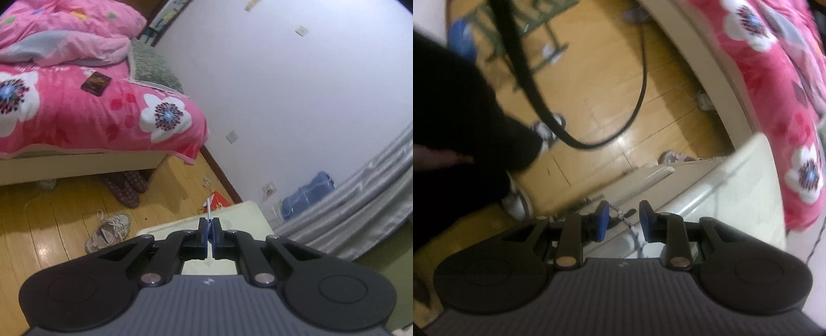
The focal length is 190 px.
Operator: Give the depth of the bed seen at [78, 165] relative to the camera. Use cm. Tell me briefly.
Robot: Maybe 64.0 cm.
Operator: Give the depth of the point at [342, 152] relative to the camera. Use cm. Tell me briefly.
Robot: Maybe 108.7 cm.
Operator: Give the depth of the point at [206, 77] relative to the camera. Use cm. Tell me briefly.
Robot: Maybe 166.5 cm.
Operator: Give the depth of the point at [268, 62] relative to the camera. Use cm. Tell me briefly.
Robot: Maybe 131.7 cm.
